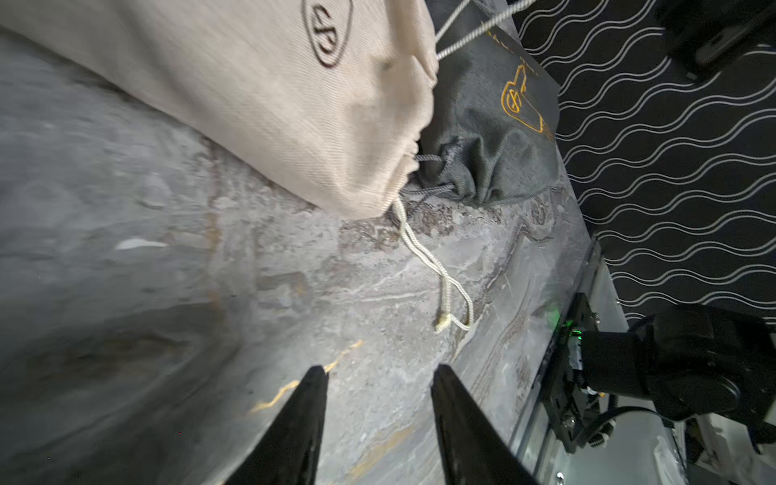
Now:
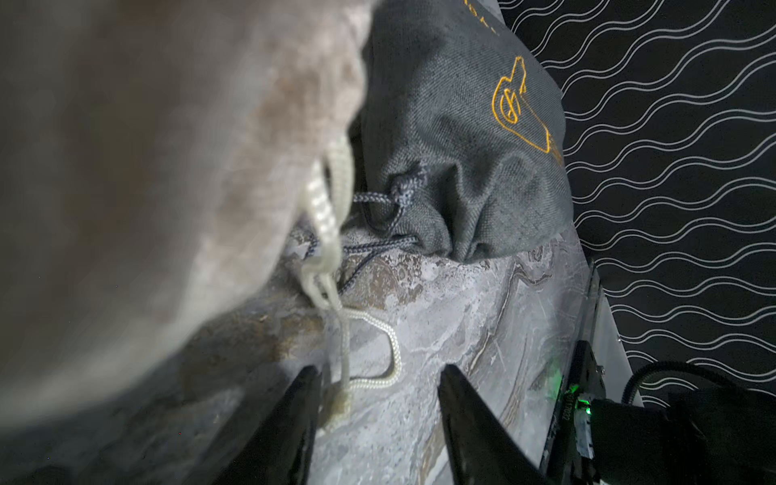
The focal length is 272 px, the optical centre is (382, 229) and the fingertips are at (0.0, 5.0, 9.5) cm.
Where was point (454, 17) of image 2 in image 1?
[477, 44]
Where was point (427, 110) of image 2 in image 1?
[461, 106]
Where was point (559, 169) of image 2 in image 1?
[548, 143]
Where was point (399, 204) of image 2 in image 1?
[446, 161]
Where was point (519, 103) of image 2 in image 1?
[520, 98]
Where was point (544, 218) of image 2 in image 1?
[535, 172]
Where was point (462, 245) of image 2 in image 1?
[482, 189]
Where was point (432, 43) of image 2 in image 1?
[463, 63]
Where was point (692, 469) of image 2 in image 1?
[651, 367]
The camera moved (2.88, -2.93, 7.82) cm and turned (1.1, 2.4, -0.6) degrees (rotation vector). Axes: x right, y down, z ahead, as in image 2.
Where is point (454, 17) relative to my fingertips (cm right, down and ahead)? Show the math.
In image 1: (477, 44)
Lens distortion: small, but non-square pixels can throw off triangulation
Depth by eye ≈ 14.1 cm
Right of the camera ≈ 3.7 cm
Down from the camera ≈ -10.3 cm
From the fingertips = (right, down, depth) - fingertips = (3.7, -10.3, 14.1) - (0.0, 5.0, 9.5) = (3.7, -15.3, 4.6) cm
Between the fingers? no
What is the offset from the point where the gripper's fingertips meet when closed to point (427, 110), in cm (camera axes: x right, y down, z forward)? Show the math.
In image 1: (461, 106)
Lens distortion: small
Without the rotation = (461, 106) rotated by (-1.1, -2.4, 0.6) degrees = (449, 114)
Disparity in x = 449 - 427 = 22 px
Pixels from centre = 449 - 382 = 67 px
Depth = (focal length × move right - pixels from centre × move ahead) / disparity = (272 × 2.88 - 67 × 7.82) / 22 = (783.36 - 523.94) / 22 = 259.42 / 22 = 11.8 cm
Right of the camera ≈ 2.0 cm
Down from the camera ≈ -4.8 cm
From the fingertips = (right, down, depth) - fingertips = (2.0, -4.8, 11.8) - (0.0, 5.0, 9.5) = (2.0, -9.8, 2.3) cm
Between the fingers? no
